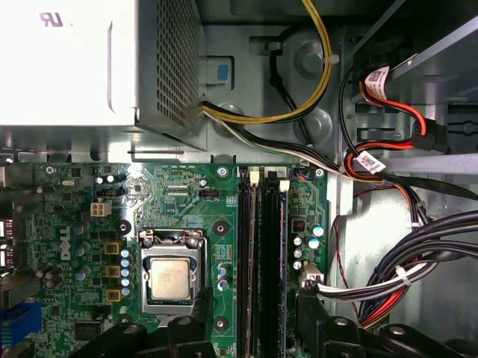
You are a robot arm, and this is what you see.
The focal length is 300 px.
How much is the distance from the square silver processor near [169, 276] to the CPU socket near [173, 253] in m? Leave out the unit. 0.018
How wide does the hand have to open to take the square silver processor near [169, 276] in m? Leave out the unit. 0.030
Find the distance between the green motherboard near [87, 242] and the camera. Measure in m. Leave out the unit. 0.228
